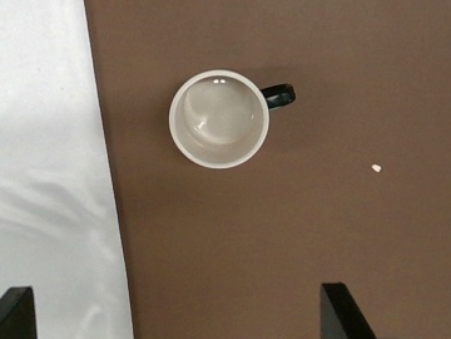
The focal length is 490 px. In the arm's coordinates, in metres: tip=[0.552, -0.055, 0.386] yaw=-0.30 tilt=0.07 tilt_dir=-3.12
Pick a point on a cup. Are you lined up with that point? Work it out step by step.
Cup: at (221, 109)
Spot straight below the gripper: (221, 120)
Error right in the picture ≈ 0.000 m
Error up in the picture ≈ 0.013 m
Picture right, in the arm's axes = (cos(yaw), sin(yaw)) = (cos(-0.30), sin(-0.30)) = (0.955, -0.296)
Picture up, in the arm's axes = (-sin(yaw), cos(yaw)) = (0.296, 0.955)
Move = error right · picture right + error up · picture up = 0.000 · (0.955, -0.296) + 0.013 · (0.296, 0.955) = (0.004, 0.012) m
Target = tip + move = (0.552, -0.055) + (0.004, 0.012) = (0.556, -0.043) m
Distance to move = √(0.004² + 0.012²) = 0.013 m
Lined up (within 0.02 m)? 0.013 < 0.02, so yes
